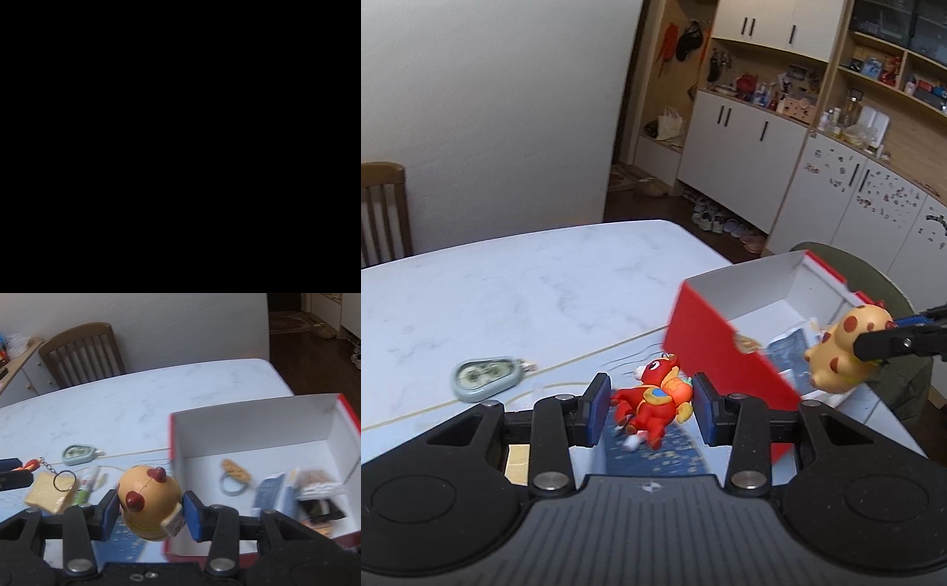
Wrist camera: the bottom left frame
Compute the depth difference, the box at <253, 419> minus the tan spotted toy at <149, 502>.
The camera's distance to the box at <253, 419> is greater than its distance to the tan spotted toy at <149, 502> by 23.0 cm.
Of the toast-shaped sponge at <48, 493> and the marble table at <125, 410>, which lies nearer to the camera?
In this photo, of the toast-shaped sponge at <48, 493> and the marble table at <125, 410>, the one closer to the camera is the toast-shaped sponge.
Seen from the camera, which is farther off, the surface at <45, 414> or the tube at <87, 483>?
Comparing how far the surface at <45, 414> and the tube at <87, 483> are from the camera, the farther is the surface at <45, 414>.
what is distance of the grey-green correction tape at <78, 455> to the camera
The camera depth at the grey-green correction tape at <78, 455> is 45.4 cm.
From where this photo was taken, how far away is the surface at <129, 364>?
Measured from the camera, the surface at <129, 364> is 130.6 cm away.
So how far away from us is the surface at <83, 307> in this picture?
The estimated depth of the surface at <83, 307> from the camera is 103.4 cm.
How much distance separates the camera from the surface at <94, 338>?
The surface at <94, 338> lies at roughly 111.9 cm from the camera.
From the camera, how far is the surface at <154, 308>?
In this image, the depth of the surface at <154, 308> is roughly 109.4 cm.
